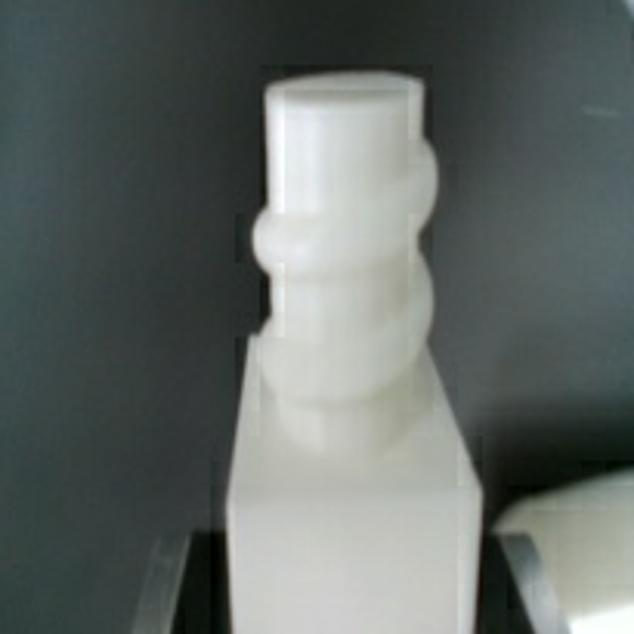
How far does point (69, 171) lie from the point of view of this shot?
Roughly 12.8 cm
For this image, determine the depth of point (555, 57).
Roughly 11.8 cm
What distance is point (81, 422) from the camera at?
Roughly 14.4 cm
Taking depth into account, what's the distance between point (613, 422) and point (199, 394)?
Roughly 11.8 cm
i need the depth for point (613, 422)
Roughly 13.9 cm
